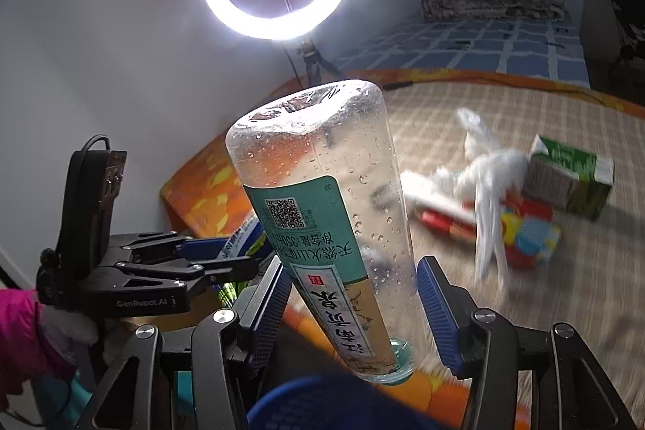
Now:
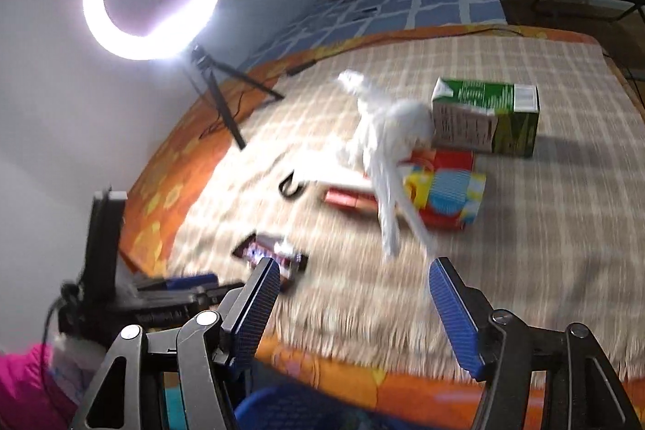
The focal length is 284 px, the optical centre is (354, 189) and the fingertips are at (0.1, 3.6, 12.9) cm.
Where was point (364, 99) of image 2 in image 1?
[475, 138]
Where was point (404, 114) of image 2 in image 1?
[514, 162]
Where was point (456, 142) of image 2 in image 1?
[538, 193]
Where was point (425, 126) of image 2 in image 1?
[523, 176]
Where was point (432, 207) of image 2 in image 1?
[516, 246]
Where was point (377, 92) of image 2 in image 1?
[490, 136]
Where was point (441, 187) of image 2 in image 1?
[526, 230]
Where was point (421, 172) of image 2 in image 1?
[512, 215]
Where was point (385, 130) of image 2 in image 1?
[499, 173]
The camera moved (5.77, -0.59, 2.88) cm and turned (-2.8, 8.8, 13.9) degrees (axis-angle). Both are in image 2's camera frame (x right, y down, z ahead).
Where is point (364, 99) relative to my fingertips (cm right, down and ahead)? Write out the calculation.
In image 1: (475, 138)
Lens distortion: too large to triangulate
Estimated depth: about 25.4 cm
Right of the camera: about 1.0 cm
Down from the camera: about -8.3 cm
From the fingertips = (right, down, depth) - fingertips = (1.0, -8.3, 25.4) - (0.1, 3.6, 12.9) = (0.9, -11.9, 12.5) cm
Would the fingertips close on that exact spot? no
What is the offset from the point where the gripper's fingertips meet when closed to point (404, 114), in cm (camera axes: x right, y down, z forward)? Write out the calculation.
In image 1: (514, 162)
Lens distortion: too large to triangulate
Estimated depth: about 21.6 cm
Right of the camera: about 4.0 cm
Down from the camera: about -5.9 cm
From the fingertips = (right, down, depth) - fingertips = (4.0, -5.9, 21.6) - (0.1, 3.6, 12.9) = (3.9, -9.5, 8.7) cm
Would the fingertips close on that exact spot? no
